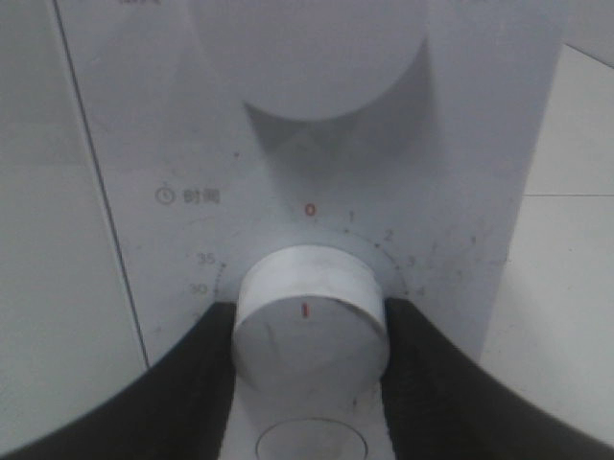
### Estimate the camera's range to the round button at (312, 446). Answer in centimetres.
15.3 centimetres.

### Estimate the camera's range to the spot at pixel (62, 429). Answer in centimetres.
6.7 centimetres.

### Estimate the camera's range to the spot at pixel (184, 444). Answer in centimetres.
7.3 centimetres.

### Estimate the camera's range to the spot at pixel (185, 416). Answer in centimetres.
7.4 centimetres.

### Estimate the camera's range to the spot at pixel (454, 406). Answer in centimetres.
7.3 centimetres.

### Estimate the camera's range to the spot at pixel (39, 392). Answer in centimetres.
14.6 centimetres.

